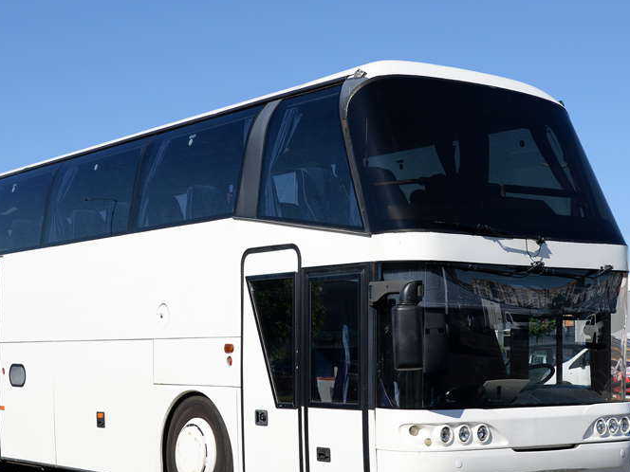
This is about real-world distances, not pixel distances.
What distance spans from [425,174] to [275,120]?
1760mm

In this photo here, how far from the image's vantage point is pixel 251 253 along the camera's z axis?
9943 mm

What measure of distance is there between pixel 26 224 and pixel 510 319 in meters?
7.13

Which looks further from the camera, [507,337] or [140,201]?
[140,201]

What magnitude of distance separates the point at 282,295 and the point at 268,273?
265mm

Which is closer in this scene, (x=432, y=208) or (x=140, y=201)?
(x=432, y=208)

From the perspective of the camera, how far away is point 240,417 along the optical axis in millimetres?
9926

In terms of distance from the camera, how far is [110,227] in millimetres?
12037

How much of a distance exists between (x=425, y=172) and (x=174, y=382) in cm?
360

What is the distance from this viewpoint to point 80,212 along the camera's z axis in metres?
12.7

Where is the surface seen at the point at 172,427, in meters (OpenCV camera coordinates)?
(-1.43, 1.92, 11.02)

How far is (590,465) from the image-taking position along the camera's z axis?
9.24 metres

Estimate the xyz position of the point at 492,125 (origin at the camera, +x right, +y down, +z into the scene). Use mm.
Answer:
(1541, -959, 9632)

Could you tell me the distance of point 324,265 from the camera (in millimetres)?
9142

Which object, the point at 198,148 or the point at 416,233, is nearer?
the point at 416,233

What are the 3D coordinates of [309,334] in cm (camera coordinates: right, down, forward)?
(-4, 82, 927)

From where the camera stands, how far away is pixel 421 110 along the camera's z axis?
927 cm

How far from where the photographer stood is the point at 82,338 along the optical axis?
1248cm

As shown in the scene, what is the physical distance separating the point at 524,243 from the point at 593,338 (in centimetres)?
111

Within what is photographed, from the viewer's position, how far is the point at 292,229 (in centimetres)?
953

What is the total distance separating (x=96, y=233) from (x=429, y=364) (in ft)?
17.3
